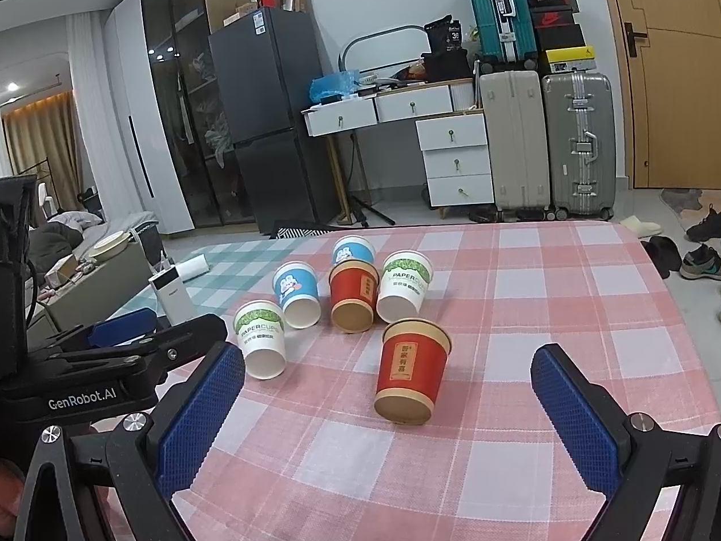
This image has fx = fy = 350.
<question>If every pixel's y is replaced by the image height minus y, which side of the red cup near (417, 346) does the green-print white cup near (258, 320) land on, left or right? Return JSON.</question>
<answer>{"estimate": "left"}</answer>
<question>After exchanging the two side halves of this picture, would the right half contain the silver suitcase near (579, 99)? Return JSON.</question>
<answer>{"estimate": "no"}</answer>
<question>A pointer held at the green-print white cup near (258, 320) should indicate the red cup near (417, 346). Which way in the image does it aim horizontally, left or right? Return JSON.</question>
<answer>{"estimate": "right"}</answer>
